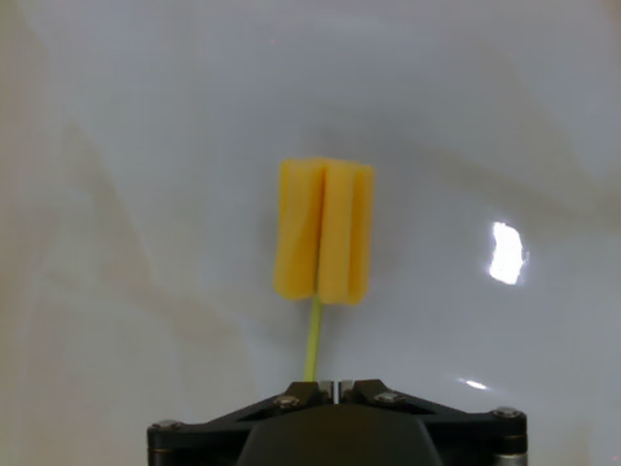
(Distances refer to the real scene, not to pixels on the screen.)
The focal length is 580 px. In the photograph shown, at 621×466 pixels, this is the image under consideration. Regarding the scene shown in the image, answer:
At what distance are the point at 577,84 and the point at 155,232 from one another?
0.258 metres

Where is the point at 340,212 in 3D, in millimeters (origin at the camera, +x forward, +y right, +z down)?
(286, 15, -10)

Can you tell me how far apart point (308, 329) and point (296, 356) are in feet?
0.054

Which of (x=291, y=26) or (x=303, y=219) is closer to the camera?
(x=303, y=219)

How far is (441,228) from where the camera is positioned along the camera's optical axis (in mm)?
333

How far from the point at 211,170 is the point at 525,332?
202 millimetres

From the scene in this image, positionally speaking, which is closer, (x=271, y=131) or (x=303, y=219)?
(x=303, y=219)

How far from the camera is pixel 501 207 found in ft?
1.094

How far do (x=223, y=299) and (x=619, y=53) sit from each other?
272mm

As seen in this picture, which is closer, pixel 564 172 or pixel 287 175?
pixel 287 175

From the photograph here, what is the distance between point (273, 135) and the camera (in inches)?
13.18

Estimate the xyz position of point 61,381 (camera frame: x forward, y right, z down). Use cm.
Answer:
(32.6, -13.5, 8.1)

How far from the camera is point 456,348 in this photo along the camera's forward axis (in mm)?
329

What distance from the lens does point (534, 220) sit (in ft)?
1.094

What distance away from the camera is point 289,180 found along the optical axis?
0.967ft

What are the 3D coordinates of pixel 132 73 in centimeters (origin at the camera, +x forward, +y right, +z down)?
(33.6, -9.9, -8.9)

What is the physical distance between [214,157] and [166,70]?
5.6cm

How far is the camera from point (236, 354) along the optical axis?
327mm

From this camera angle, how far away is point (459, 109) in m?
0.336

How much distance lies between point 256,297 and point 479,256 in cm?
12.9

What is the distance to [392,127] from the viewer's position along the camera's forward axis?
33.6cm
